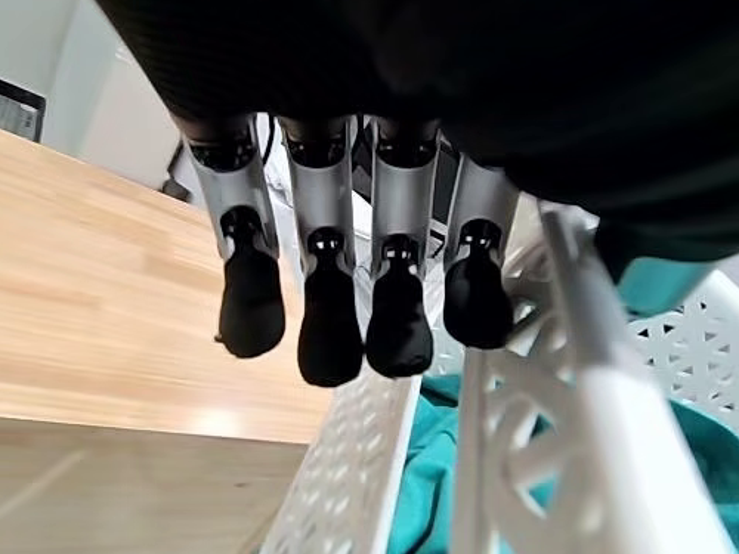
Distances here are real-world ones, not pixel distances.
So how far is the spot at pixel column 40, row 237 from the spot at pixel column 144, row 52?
18.8 inches
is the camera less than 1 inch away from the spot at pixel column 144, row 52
No
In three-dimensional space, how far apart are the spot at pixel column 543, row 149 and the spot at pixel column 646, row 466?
1.7 inches
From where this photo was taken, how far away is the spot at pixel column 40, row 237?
17.7 inches
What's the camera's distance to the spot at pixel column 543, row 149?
2.5 inches
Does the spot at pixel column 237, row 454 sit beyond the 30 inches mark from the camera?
No
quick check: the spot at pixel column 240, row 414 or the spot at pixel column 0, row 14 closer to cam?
The spot at pixel column 240, row 414
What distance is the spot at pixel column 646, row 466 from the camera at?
2.2 inches
